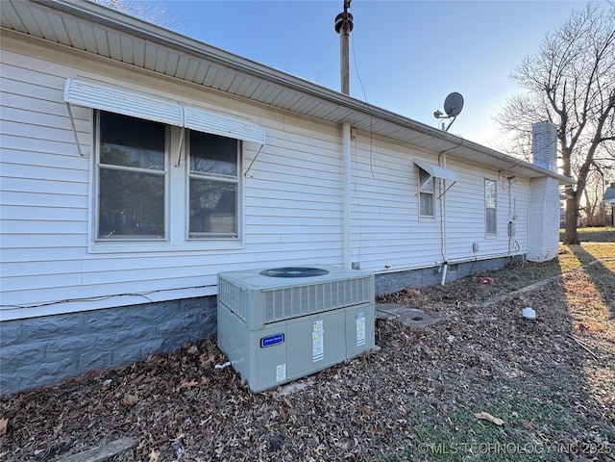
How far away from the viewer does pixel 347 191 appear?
4574 mm

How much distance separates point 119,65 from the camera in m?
2.88

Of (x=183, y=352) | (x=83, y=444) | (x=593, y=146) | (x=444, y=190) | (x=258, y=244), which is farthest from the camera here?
(x=593, y=146)

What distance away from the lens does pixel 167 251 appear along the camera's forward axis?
3.12 m

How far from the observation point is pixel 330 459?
172cm

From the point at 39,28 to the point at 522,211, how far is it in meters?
11.5

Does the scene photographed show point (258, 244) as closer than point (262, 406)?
No

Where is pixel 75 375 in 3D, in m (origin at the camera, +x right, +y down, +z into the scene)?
(-2.27, 1.41, 2.66)

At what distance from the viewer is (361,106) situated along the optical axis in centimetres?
404

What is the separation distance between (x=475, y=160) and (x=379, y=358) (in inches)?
245

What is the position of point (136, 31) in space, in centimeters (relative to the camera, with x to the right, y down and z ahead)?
(-152, -178, 244)

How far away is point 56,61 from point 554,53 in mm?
18503

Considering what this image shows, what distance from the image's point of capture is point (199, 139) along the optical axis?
11.1 feet

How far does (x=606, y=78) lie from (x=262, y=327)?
17.6m

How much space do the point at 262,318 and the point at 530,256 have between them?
1046cm

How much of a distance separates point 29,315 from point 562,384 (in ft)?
16.2

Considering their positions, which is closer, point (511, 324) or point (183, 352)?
point (183, 352)

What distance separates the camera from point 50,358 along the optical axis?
2570 mm

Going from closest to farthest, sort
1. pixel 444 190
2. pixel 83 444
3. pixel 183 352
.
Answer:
pixel 83 444 → pixel 183 352 → pixel 444 190

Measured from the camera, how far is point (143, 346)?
2.99 metres

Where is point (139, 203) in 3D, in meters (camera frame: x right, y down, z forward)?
(-1.85, -0.30, 3.02)

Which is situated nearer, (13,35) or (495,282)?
(13,35)

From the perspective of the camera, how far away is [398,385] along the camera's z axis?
249 centimetres
